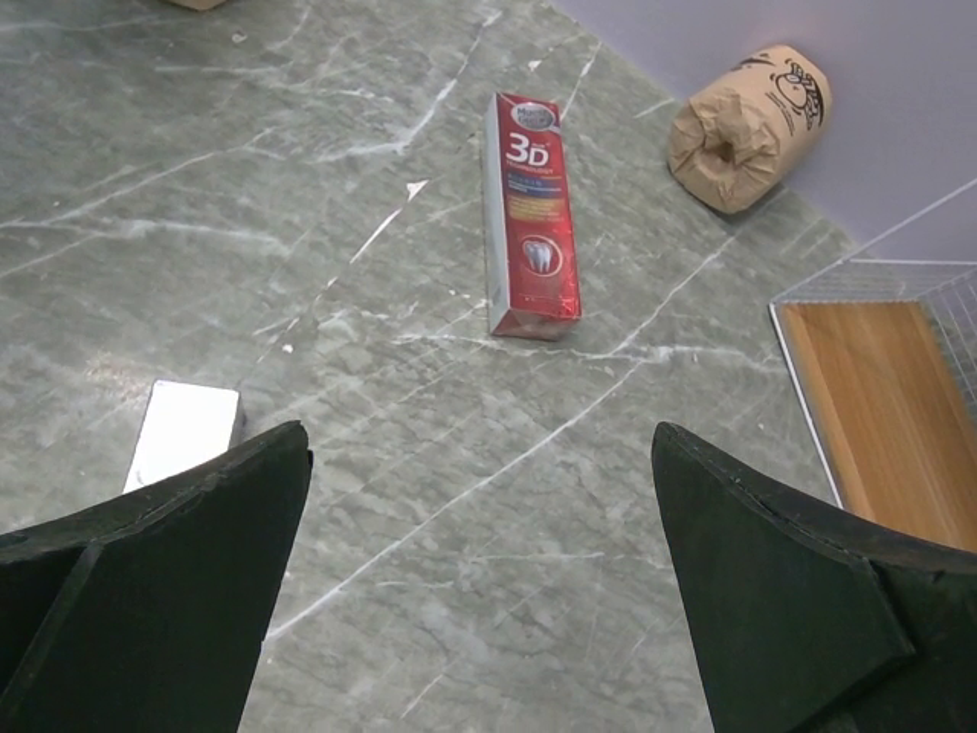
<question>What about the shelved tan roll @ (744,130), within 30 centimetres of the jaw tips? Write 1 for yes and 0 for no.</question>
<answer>0</answer>
